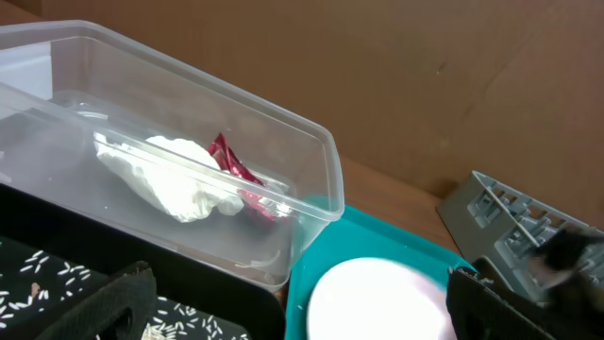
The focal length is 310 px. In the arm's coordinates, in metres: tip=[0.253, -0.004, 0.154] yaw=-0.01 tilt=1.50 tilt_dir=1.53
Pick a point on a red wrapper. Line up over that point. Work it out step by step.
Red wrapper: pixel (262, 212)
Going straight down, the gripper lands: below the image
Error right in the image ≈ 0.005 m
Error up in the image ≈ 0.131 m
Image right, in the arm's axes = (cos(yaw), sin(yaw)) = (cos(-0.01), sin(-0.01)) = (1.000, -0.010)
Image up, in the arm's axes = (-sin(yaw), cos(yaw)) = (0.010, 1.000)
Move = error right × image right + error up × image up = 0.005 × (1.000, -0.010) + 0.131 × (0.010, 1.000) = (0.006, 0.131) m
Goal = tip + move = (0.253, -0.004) + (0.006, 0.131) = (0.259, 0.127) m
Distance to move = √(0.006² + 0.131²) = 0.131 m
Already lined up (within 0.02 m)? 0.131 ≥ 0.02, so no
